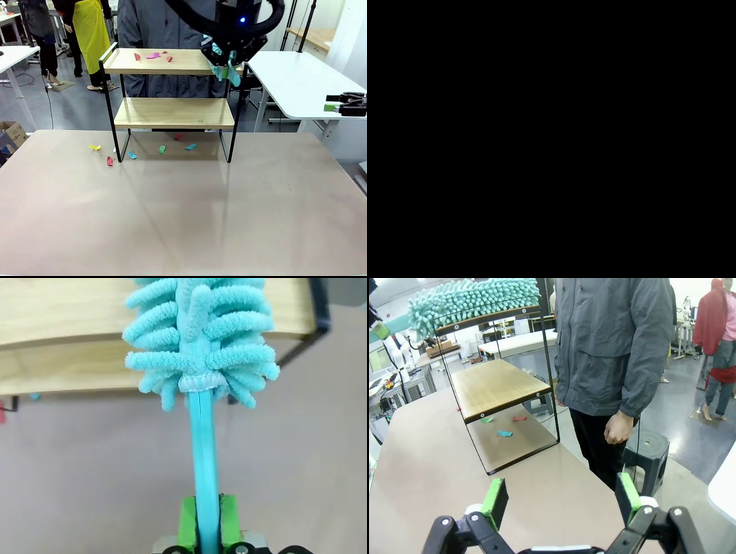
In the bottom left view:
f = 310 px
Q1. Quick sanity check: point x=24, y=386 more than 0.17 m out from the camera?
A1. yes

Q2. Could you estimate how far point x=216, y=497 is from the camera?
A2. 0.121 m

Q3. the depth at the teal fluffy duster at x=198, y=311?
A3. 0.106 m

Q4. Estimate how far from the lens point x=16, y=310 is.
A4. 0.185 m

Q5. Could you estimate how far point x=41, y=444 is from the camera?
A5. 0.514 m

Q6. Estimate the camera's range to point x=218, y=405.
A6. 0.528 m

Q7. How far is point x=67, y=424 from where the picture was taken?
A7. 0.519 m

